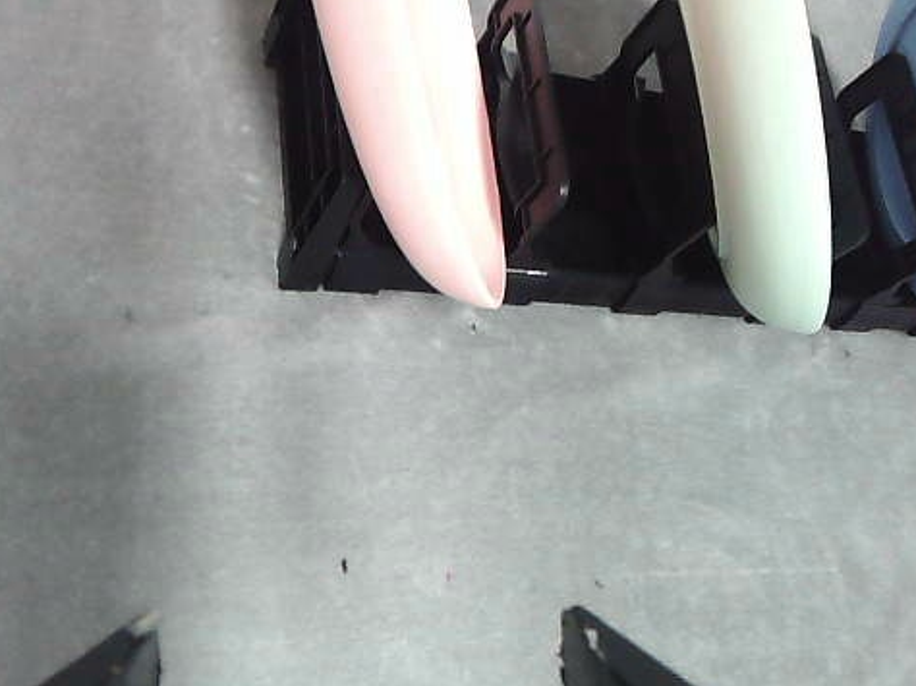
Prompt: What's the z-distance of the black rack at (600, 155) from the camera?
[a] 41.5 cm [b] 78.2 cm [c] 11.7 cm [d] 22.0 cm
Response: [a] 41.5 cm

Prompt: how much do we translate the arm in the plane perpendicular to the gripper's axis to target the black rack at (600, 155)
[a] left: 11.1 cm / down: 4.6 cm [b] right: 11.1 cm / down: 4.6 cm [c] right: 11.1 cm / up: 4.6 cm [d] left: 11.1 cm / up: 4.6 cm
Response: [c] right: 11.1 cm / up: 4.6 cm

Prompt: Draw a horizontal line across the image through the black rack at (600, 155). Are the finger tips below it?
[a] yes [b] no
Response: [a] yes

